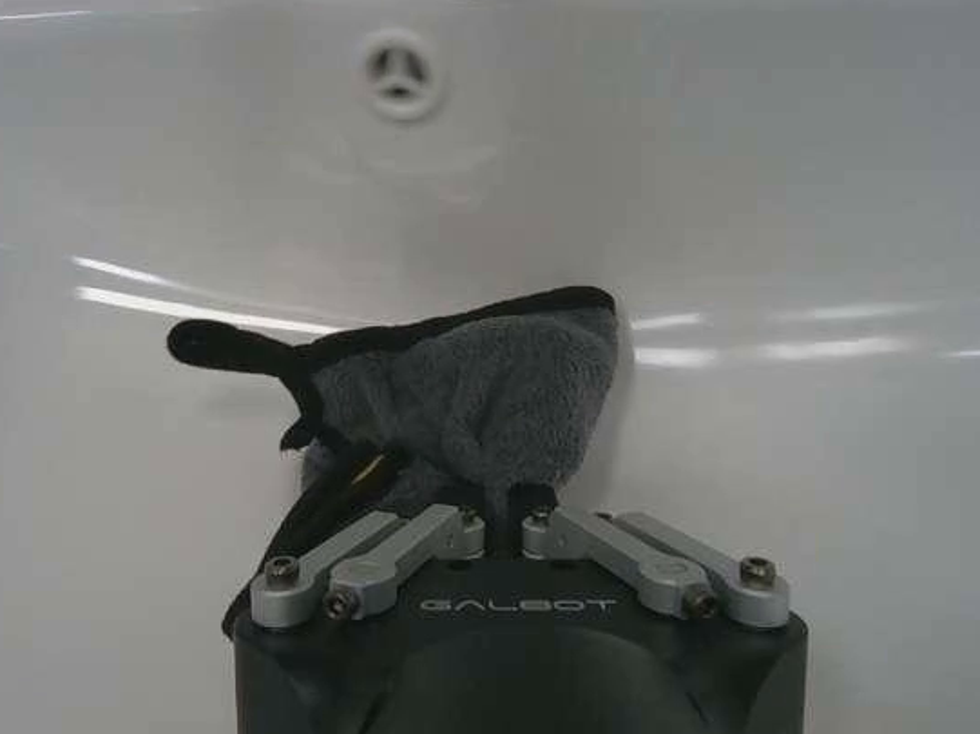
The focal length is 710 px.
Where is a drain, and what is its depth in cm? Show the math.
Location: (401, 71)
Edge pixels: (403, 31), (403, 120)
Size in pixels = 120 - 31 = 89 px
Actual size: about 2.7 cm
Depth = focal length * actual size / size in pixels = 710 * 2.7 / 89 = 21.5 cm
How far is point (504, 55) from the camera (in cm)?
21.4
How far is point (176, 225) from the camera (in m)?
0.280
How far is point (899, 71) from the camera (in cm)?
19.2
